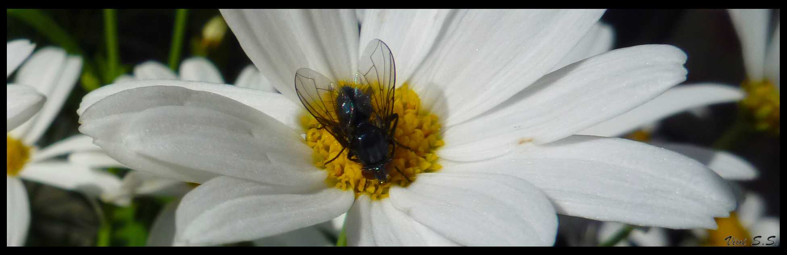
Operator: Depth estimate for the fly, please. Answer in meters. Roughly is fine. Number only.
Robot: 0.06
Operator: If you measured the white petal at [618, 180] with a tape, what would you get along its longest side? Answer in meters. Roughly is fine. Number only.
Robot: 0.02
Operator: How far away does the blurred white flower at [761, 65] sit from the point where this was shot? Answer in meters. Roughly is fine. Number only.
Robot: 0.08
